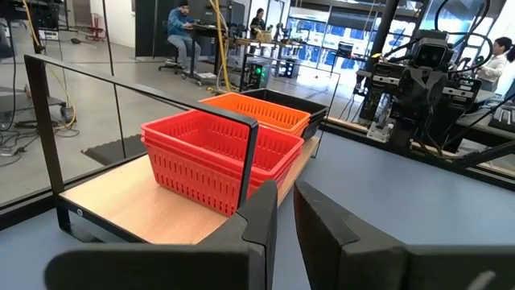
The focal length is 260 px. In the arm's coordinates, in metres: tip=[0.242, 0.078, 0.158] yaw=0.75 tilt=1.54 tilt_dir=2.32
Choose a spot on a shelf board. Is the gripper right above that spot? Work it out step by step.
Shelf board: at (124, 196)
Going straight down, the gripper lands: below the image
Gap right in the image ≈ -0.138 m
Gap up in the image ≈ 0.144 m
Image right, in the arm's axes = (cos(yaw), sin(yaw)) = (cos(0.75), sin(0.75)) = (0.732, 0.682)
Image up, in the arm's axes = (-sin(yaw), cos(yaw)) = (-0.682, 0.732)
Move = gap right * image right + gap up * image up = -0.138 * (0.732, 0.682) + 0.144 * (-0.682, 0.732) = (-0.199, 0.011) m
Goal = tip + move = (0.242, 0.078) + (-0.199, 0.011) = (0.043, 0.089) m
Distance to move = sqrt((-0.199)^2 + 0.011^2) = 0.199 m
Lined up (within 0.02 m)? 0.199 >= 0.02, so no
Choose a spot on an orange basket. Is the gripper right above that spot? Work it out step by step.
Orange basket: at (285, 119)
Going straight down, the gripper lands: below the image
Gap right in the image ≈ 0.041 m
Gap up in the image ≈ 0.330 m
Image right, in the arm's axes = (cos(yaw), sin(yaw)) = (cos(0.75), sin(0.75)) = (0.732, 0.682)
Image up, in the arm's axes = (-sin(yaw), cos(yaw)) = (-0.682, 0.732)
Move = gap right * image right + gap up * image up = 0.041 * (0.732, 0.682) + 0.330 * (-0.682, 0.732) = (-0.195, 0.270) m
Goal = tip + move = (0.242, 0.078) + (-0.195, 0.270) = (0.047, 0.348) m
Distance to move = sqrt((-0.195)^2 + 0.270^2) = 0.333 m
Lined up (within 0.02 m)? 0.333 >= 0.02, so no
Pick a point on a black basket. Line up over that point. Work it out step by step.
Black basket: at (319, 111)
Going straight down, the gripper lands: below the image
Gap right in the image ≈ 0.108 m
Gap up in the image ≈ 0.384 m
Image right, in the arm's axes = (cos(yaw), sin(yaw)) = (cos(0.75), sin(0.75)) = (0.732, 0.682)
Image up, in the arm's axes = (-sin(yaw), cos(yaw)) = (-0.682, 0.732)
Move = gap right * image right + gap up * image up = 0.108 * (0.732, 0.682) + 0.384 * (-0.682, 0.732) = (-0.183, 0.355) m
Goal = tip + move = (0.242, 0.078) + (-0.183, 0.355) = (0.059, 0.433) m
Distance to move = sqrt((-0.183)^2 + 0.355^2) = 0.399 m
Lined up to begin with (within 0.02 m)? 0.399 >= 0.02, so no
